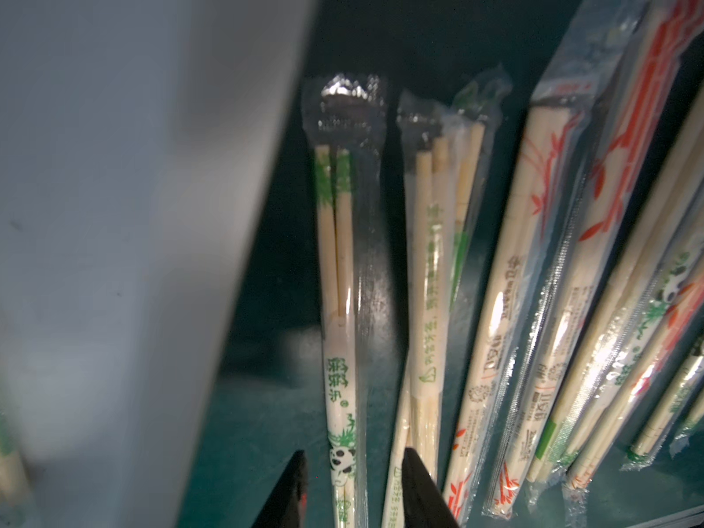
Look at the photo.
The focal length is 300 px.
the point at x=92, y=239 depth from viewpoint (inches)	2.9
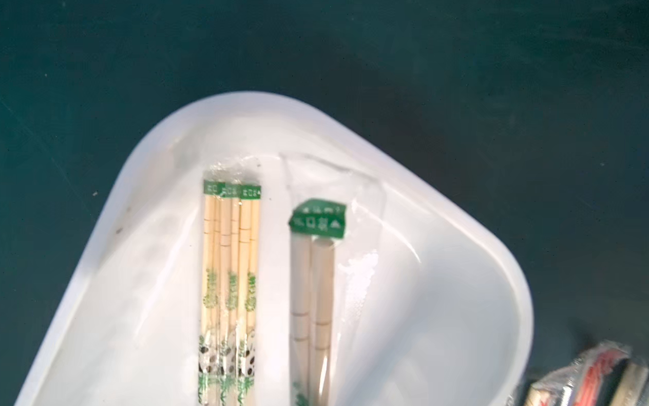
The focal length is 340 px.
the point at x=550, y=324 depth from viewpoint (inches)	8.1
